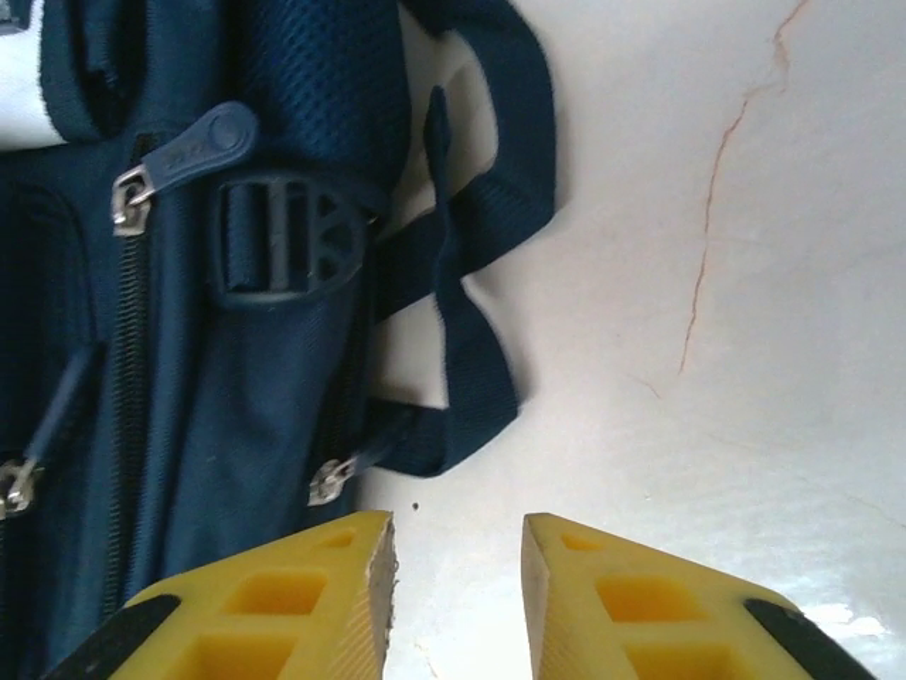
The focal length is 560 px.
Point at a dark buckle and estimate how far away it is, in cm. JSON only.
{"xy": [290, 234], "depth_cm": 13.3}
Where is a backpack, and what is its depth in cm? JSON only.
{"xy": [203, 268], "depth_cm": 13.4}
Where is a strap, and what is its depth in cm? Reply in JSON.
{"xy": [442, 438], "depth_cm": 18.1}
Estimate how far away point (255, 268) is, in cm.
13.1
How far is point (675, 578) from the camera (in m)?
0.068
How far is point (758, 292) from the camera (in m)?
0.139
